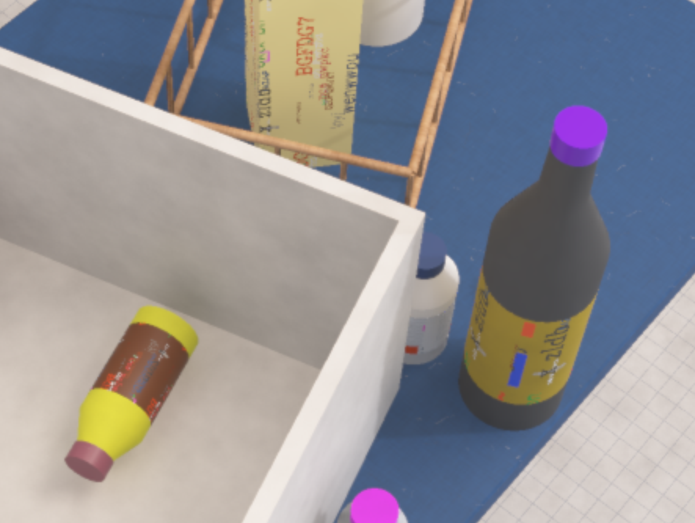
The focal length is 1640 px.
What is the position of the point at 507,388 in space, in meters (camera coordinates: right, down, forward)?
(0.108, 0.086, 1.107)

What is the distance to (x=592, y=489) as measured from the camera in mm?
1998

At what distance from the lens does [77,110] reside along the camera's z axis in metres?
1.04

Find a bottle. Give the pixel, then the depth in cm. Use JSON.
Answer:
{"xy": [130, 390], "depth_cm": 110.3}

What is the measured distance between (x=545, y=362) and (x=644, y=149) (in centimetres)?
29.0

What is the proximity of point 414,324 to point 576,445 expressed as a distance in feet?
3.10

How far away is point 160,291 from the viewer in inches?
46.45

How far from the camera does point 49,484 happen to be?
1.11m

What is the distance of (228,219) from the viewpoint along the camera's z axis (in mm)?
1063

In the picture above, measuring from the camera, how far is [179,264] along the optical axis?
1.14 meters

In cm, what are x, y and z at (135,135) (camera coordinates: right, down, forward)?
(-13.2, -7.8, 103.1)

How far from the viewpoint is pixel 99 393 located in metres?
1.10

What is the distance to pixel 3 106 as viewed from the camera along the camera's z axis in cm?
107.0
